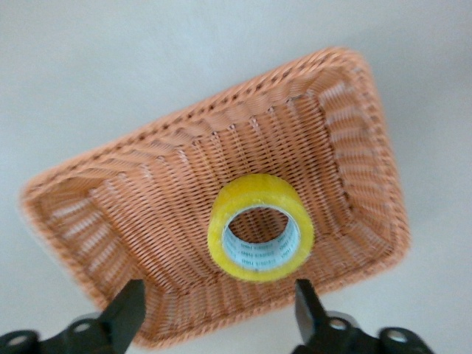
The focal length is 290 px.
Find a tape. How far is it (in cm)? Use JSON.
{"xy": [269, 261], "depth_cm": 32.1}
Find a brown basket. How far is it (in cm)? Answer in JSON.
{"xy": [122, 210], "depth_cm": 34.0}
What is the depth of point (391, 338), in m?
0.096
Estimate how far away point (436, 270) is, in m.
0.391
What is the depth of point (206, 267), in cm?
37.2
